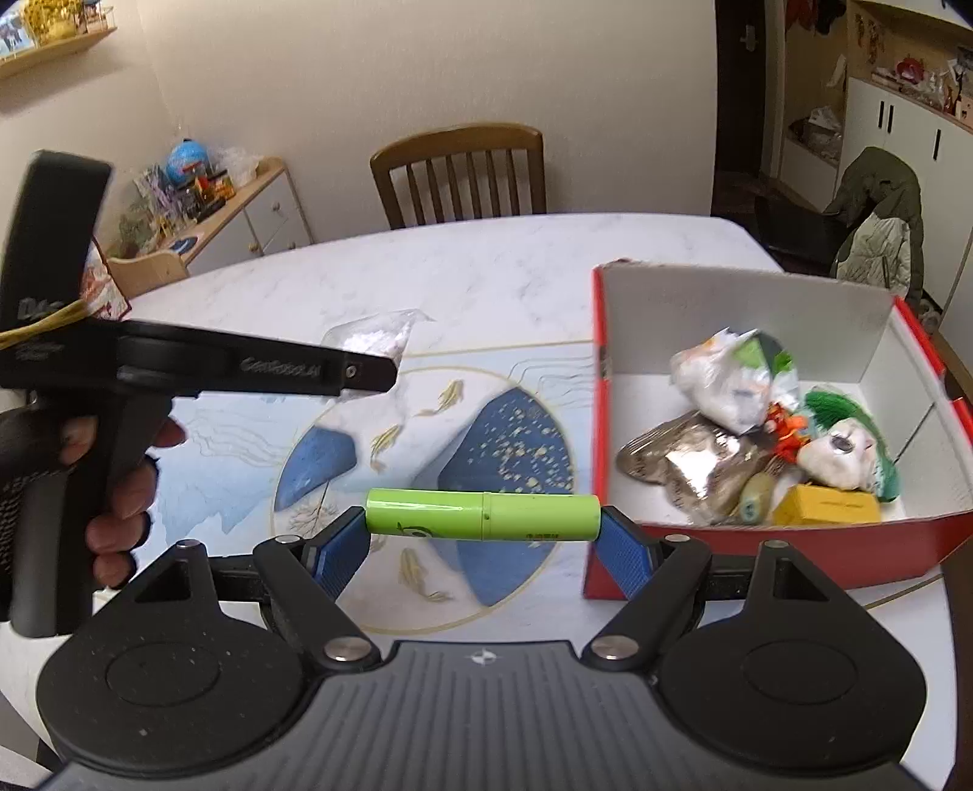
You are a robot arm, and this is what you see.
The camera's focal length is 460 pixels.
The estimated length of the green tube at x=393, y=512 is 2.8 inches.
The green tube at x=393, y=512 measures 0.6 inches across.
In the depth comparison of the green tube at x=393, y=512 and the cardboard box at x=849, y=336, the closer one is the green tube.
